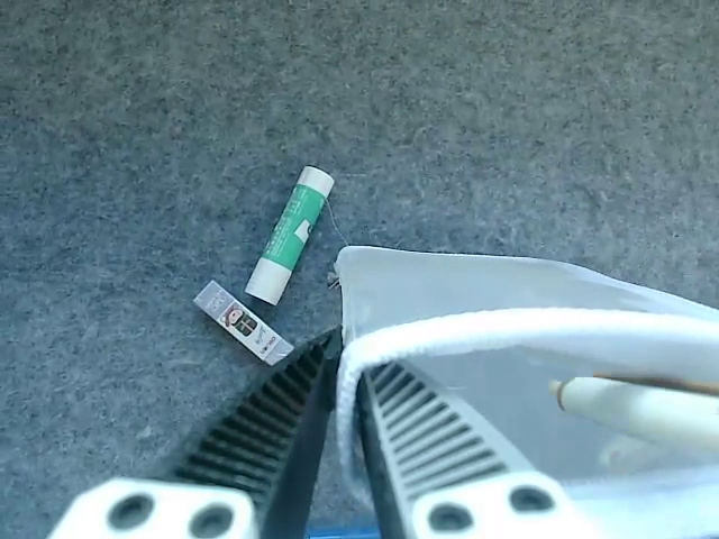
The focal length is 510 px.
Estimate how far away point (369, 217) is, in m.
0.293
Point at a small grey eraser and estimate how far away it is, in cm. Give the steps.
Location: (242, 321)
Edge pixels: (233, 336), (252, 313)
Apparent span = √((252 − 233)² + (336 − 313)²) = 30 px
Physical span ≈ 1.6 cm
Depth = focal length × physical span ÷ apparent span = 510 × 1.6 ÷ 30 = 27.2 cm
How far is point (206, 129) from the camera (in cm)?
29.3
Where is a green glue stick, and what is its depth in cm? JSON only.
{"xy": [290, 235], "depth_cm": 27.5}
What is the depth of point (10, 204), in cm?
28.0
